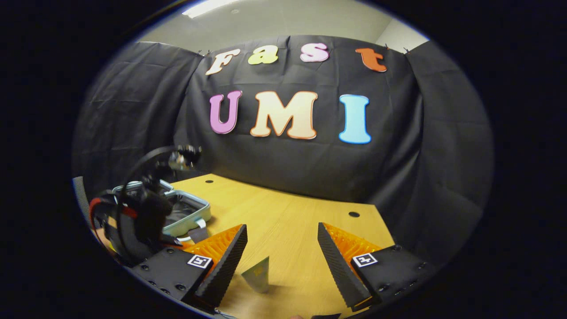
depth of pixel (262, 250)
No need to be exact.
33 centimetres.
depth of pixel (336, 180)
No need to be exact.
70 centimetres.
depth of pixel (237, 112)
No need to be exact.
79 centimetres.
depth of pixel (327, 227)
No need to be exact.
13 centimetres.
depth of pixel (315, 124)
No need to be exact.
70 centimetres.
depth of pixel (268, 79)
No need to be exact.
72 centimetres.
